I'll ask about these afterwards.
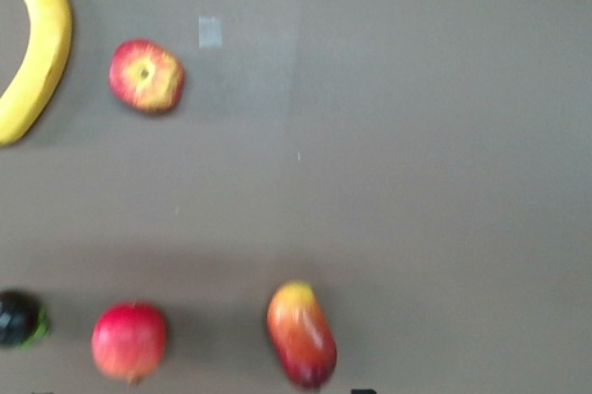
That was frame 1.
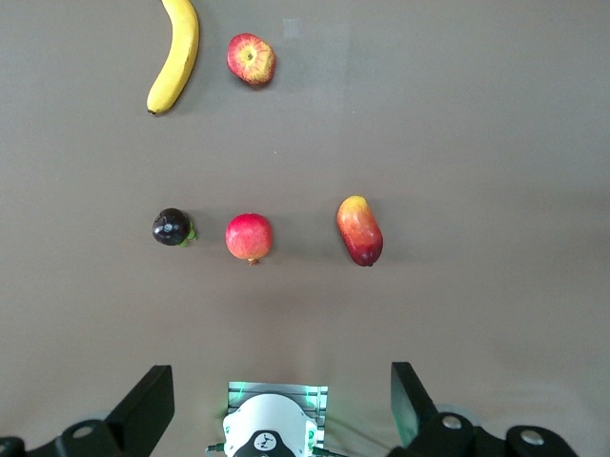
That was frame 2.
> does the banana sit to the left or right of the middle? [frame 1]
Left
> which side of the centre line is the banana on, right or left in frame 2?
Left
